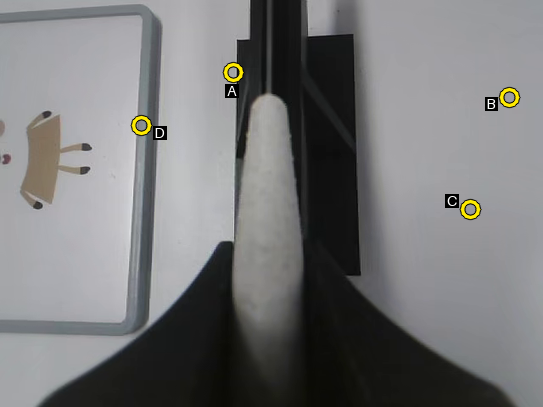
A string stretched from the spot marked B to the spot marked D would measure 23.7 centimeters.
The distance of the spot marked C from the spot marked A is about 17.6 centimeters.
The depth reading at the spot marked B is 26.2 centimeters.
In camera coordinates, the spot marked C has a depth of 25.6 centimeters.
